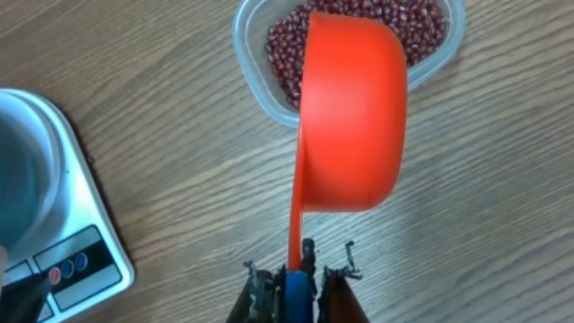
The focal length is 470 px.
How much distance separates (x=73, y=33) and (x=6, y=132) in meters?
0.13

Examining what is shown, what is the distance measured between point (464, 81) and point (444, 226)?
120 mm

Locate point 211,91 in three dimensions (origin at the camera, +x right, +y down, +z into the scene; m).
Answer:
(-0.067, -0.063, 0.420)

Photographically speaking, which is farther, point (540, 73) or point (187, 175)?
point (187, 175)

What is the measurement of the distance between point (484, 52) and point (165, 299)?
0.34 m

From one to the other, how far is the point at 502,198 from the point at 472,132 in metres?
0.06

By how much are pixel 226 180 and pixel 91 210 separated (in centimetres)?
11.9

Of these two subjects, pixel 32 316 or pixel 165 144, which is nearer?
pixel 32 316

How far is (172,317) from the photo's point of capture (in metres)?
0.42

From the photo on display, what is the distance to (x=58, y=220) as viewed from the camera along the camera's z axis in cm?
42.2

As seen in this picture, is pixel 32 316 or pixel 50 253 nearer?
pixel 32 316

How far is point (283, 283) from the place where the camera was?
0.280 feet

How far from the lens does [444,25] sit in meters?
0.33

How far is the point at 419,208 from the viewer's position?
14.90 inches

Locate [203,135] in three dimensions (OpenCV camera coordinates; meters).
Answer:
(-0.074, -0.024, 0.420)

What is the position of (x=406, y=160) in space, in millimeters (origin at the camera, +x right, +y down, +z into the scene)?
(99, -1, 381)

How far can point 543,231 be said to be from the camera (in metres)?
0.36

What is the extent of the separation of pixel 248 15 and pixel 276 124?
10.2 cm

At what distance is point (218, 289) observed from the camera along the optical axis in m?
0.41

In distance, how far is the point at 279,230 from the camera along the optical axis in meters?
0.40

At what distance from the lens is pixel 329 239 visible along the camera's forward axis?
15.52 inches
